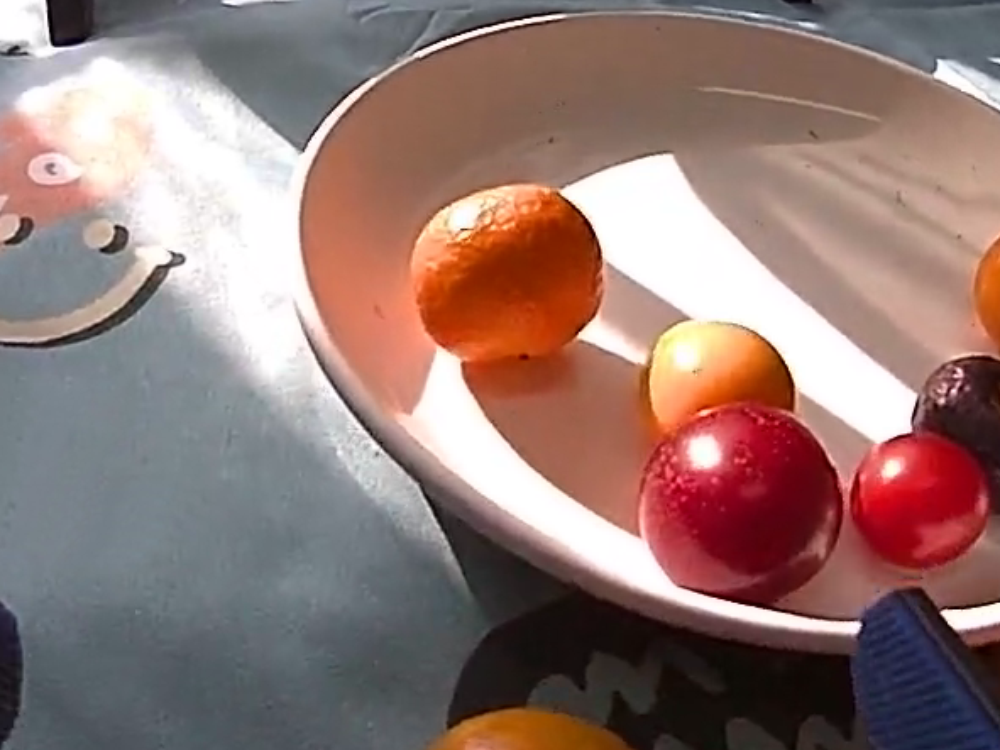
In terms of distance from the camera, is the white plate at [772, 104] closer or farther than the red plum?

farther

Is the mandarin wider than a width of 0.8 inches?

Yes

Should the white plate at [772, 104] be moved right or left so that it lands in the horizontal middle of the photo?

left

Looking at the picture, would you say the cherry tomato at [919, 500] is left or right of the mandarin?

right

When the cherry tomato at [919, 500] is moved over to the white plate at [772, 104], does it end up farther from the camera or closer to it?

farther

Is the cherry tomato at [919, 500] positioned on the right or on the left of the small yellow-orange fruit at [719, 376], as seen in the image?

right

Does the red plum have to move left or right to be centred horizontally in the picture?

left

